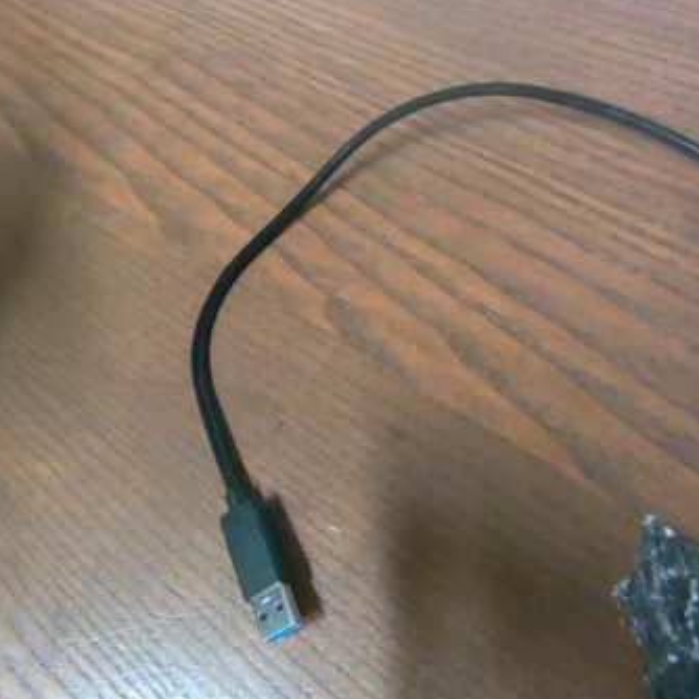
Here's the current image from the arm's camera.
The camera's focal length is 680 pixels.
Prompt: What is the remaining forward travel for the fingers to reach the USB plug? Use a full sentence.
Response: Looking down the gripper's axis, the fingertips are behind the USB plug by 9.1 centimeters.

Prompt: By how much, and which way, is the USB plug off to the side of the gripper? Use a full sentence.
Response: The left/right displacement of the USB plug relative to the tool tip is 0.9 centimeters to the left.

